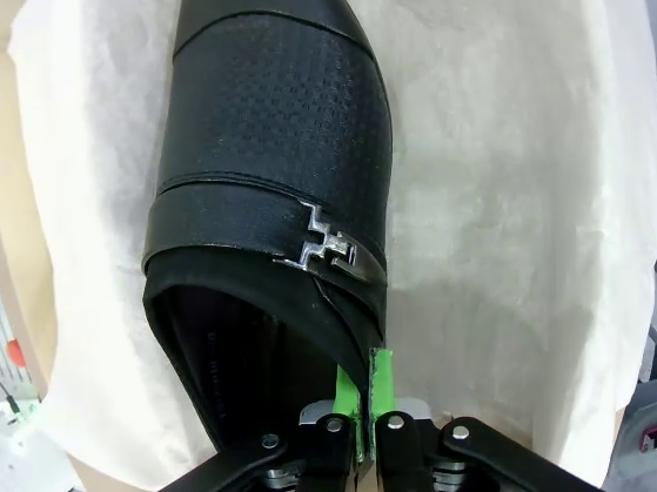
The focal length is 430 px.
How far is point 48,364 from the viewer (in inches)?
12.84

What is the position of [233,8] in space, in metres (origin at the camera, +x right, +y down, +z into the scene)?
(-0.034, -0.085, 0.134)

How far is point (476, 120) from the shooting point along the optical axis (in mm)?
240

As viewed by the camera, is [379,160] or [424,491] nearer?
[424,491]

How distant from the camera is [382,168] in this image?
15.2 centimetres

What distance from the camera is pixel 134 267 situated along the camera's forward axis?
6.88 inches

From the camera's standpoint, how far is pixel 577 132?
12.9 cm

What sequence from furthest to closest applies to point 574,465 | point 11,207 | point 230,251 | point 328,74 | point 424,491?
1. point 11,207
2. point 574,465
3. point 328,74
4. point 230,251
5. point 424,491

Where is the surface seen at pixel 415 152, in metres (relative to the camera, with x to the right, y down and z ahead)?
(0.053, -0.057, 0.252)

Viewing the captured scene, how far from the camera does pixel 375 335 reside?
13.5 cm

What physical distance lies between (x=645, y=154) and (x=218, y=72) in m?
0.24

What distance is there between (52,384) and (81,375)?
0.124ft

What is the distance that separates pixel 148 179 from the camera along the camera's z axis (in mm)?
170

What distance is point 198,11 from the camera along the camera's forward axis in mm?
139

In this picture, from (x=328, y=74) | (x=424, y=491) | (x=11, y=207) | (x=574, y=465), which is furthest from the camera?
(x=11, y=207)

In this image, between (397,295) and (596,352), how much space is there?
0.15 metres

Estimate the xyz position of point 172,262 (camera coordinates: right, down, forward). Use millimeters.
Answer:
(-42, 4, 110)

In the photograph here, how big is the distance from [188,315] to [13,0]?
387 mm

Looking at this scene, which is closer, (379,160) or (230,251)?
(230,251)

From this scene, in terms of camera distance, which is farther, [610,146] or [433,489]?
[610,146]

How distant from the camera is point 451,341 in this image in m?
0.28

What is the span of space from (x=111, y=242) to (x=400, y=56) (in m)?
0.19

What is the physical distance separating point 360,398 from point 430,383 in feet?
0.63
